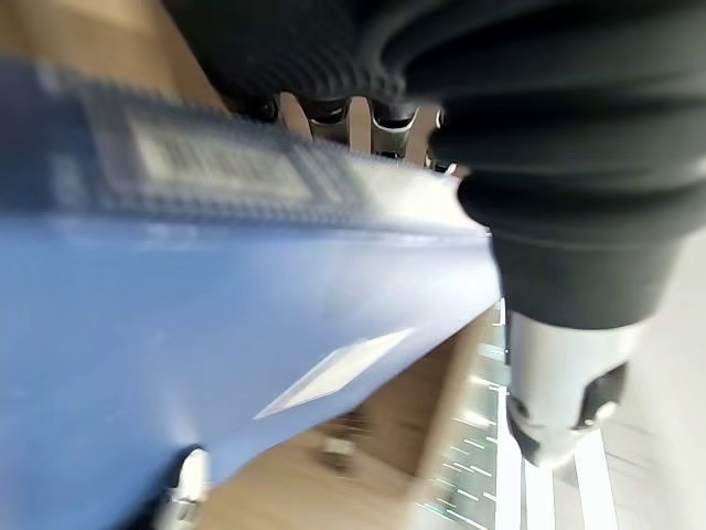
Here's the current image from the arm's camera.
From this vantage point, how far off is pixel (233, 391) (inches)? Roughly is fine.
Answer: 5
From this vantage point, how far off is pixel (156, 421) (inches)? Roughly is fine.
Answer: 5
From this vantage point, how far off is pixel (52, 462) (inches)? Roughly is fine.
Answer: 4
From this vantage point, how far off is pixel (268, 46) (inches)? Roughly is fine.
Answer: 3
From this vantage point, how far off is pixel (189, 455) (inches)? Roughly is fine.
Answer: 6
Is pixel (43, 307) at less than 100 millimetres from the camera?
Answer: yes
